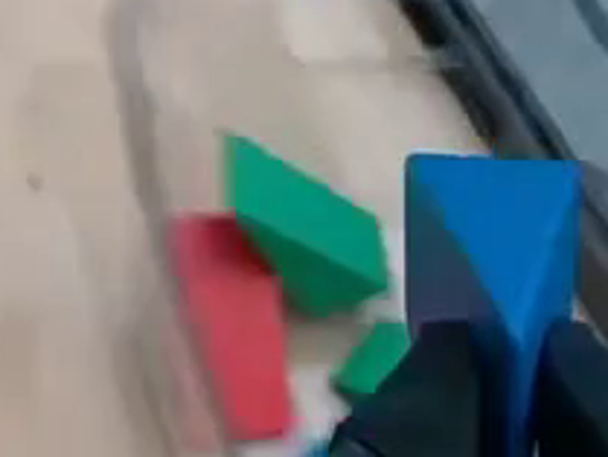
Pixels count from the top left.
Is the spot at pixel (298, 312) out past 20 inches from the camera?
No

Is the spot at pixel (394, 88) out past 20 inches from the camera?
No

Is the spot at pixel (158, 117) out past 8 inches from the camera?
Yes

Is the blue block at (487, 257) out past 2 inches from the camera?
Yes

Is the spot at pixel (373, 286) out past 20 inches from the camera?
No

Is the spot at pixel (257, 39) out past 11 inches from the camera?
Yes

